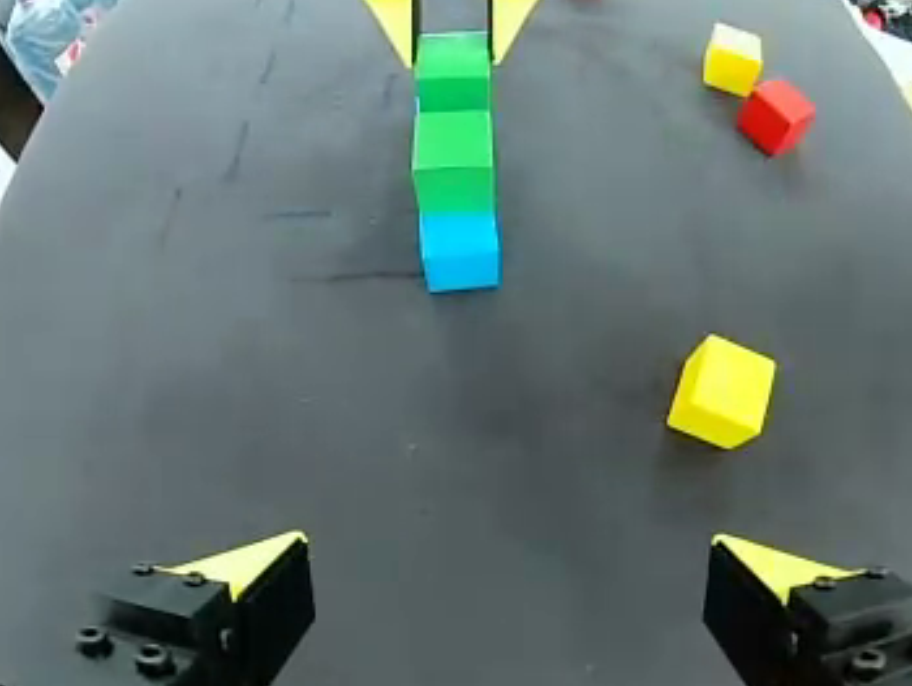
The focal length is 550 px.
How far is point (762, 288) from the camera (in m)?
0.241
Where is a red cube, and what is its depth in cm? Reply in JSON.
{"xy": [775, 121], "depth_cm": 25.7}
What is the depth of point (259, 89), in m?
0.288
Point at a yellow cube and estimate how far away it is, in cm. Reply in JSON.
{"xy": [733, 63], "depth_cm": 27.5}
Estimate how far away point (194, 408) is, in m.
0.212
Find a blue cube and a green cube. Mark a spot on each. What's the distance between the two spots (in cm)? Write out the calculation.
Blue cube: at (457, 241), depth ≈ 21.3 cm
Green cube: at (457, 136), depth ≈ 19.7 cm
Difference across the image ≈ 3.8 cm
Depth difference = 21.3 - 19.7 = 1.6 cm
Straight-line distance = √(difference across the image² + depth difference²) = √(3.8² + 1.6²) = 4.1 cm
